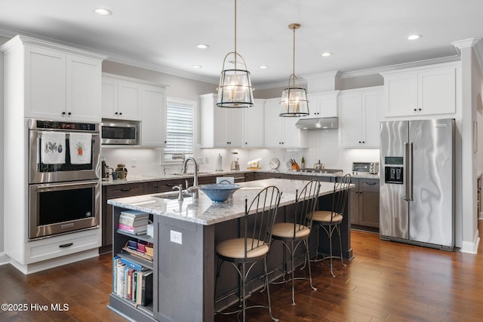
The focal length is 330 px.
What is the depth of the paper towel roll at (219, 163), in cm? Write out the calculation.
Endpoints: (219, 153), (219, 171)
Real size ≈ 35.3 cm
Apparent size = 171 - 153 = 18 px
Distance from the camera = focal length · real size / apparent size = 330 · 35.3 / 18 = 647.2 cm
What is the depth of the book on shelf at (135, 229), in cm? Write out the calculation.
Endpoints: (118, 229), (147, 229)
Real size ≈ 23.1 cm
Apparent size = 147 - 118 = 29 px
Distance from the camera = focal length · real size / apparent size = 330 · 23.1 / 29 = 262.9 cm
